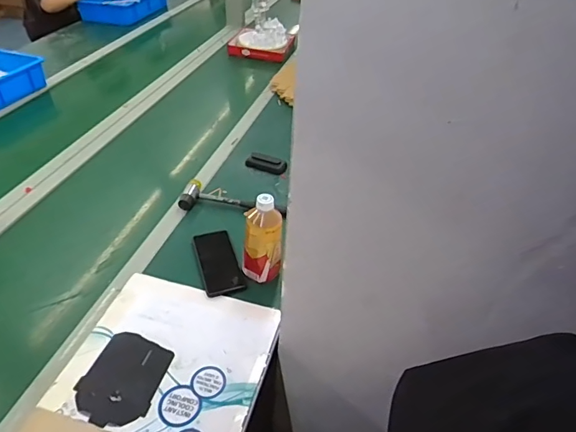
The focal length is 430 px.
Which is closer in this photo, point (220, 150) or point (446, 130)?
point (446, 130)

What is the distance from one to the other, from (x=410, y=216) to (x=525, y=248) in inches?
5.45

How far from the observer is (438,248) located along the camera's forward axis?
0.574m

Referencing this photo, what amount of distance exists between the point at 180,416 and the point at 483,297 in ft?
1.548

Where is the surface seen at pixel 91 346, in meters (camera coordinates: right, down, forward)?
(-0.332, 0.220, 0.727)

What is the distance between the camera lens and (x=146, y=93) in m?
1.441

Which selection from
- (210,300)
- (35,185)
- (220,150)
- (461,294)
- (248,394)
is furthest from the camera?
(220,150)

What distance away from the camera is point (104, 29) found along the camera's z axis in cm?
198.7

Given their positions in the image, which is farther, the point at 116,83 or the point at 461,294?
the point at 116,83

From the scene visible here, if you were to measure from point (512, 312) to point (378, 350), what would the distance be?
0.733 feet

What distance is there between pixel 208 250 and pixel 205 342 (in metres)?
0.209

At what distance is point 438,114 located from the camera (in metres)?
0.423

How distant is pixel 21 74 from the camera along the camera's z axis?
4.429 ft

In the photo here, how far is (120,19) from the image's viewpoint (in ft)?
6.441

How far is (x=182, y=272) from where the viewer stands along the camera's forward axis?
85.3 centimetres

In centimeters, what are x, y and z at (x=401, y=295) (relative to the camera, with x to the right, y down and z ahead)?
(17.0, 12.0, 64.6)

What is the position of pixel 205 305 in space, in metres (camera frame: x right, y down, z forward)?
(-0.152, 0.166, 0.798)

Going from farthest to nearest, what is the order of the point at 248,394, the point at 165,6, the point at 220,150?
the point at 165,6 → the point at 220,150 → the point at 248,394

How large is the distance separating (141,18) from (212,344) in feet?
5.980

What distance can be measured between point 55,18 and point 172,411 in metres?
2.044

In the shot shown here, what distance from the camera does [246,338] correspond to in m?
0.754

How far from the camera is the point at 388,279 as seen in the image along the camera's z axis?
2.099 feet

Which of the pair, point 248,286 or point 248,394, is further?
point 248,286
